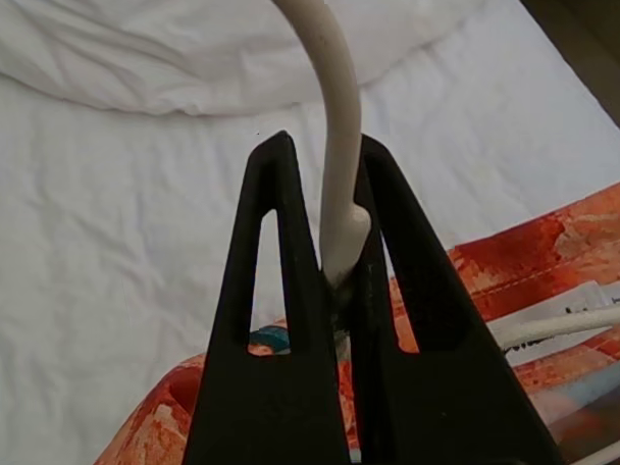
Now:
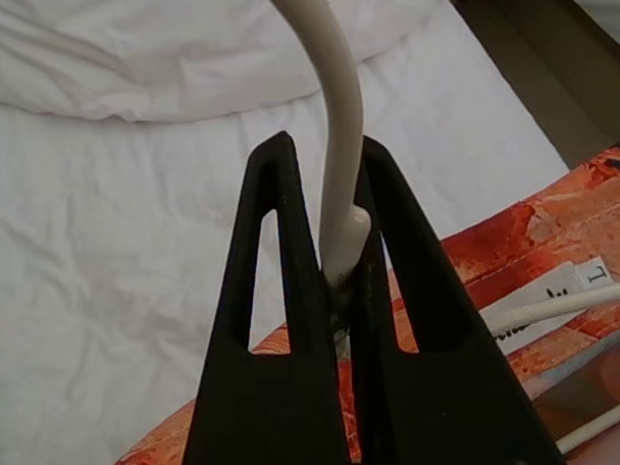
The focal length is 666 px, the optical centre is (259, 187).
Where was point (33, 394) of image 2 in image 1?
[113, 381]
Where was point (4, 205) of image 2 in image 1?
[76, 200]
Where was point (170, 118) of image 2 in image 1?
[232, 111]
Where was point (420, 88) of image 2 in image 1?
[480, 73]
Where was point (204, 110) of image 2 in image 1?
[265, 102]
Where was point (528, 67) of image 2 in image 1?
[584, 47]
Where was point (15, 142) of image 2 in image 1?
[83, 138]
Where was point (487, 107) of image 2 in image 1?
[550, 90]
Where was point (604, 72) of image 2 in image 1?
out of view
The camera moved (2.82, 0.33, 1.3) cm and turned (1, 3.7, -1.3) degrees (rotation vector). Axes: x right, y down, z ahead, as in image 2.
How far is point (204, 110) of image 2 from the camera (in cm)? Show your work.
Same point in image 1: (265, 102)
Lens distortion: small
Without the rotation = (265, 102) rotated by (-1, -3.7, 1.3) degrees = (224, 113)
Disparity in x = 224 - 204 = 20 px
Pixels from centre = 224 - 259 = -35 px
Depth = (focal length * move right - pixels from centre * move ahead) / disparity = (666 * 2.82 - (-35) * 1.3) / 20 = (1878.12 - (-45.5)) / 20 = 1923.62 / 20 = 96.2 cm
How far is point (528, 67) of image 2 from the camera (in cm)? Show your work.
Same point in image 1: (584, 47)
Lens distortion: small
Without the rotation = (584, 47) rotated by (-1, -3.7, 1.3) degrees = (534, 70)
Disparity in x = 534 - 528 = 6 px, too small to triangulate
Depth by eye ~ 202.6 cm
